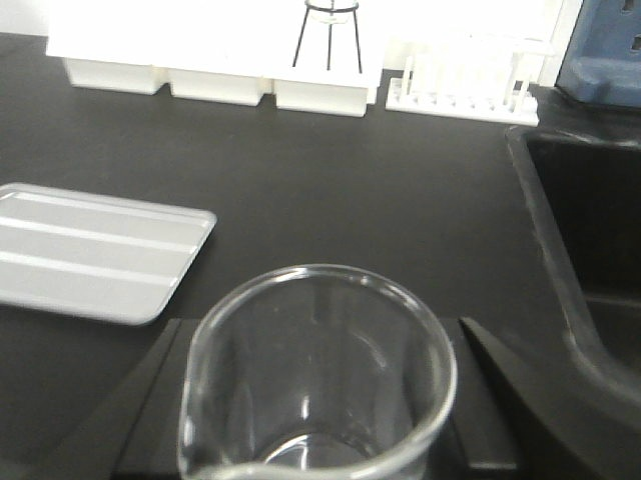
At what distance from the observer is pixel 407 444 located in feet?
0.265

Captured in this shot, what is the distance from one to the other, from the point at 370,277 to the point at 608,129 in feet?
2.422

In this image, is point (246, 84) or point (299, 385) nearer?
point (299, 385)

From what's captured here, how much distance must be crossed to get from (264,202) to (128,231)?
0.142 metres

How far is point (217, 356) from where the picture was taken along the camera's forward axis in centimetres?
10.6

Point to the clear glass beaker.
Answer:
(315, 375)

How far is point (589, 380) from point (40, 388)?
39.9 centimetres

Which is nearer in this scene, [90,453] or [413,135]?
[90,453]

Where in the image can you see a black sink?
(591, 231)

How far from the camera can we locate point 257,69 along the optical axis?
684 millimetres

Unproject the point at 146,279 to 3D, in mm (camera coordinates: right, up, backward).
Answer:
(-149, -48, -429)

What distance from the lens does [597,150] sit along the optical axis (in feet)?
2.278

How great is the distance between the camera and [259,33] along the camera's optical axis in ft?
2.746

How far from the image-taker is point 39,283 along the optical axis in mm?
422

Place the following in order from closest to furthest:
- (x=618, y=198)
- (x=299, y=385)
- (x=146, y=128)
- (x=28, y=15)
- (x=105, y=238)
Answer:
(x=299, y=385) < (x=105, y=238) < (x=146, y=128) < (x=618, y=198) < (x=28, y=15)

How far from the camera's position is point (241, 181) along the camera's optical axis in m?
0.572

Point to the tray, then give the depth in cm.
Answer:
(96,250), 45.8 cm

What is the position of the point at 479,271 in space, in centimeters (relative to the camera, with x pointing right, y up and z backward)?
(15.1, -4.5, -46.9)

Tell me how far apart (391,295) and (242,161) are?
20.21 inches

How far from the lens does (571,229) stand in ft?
2.516
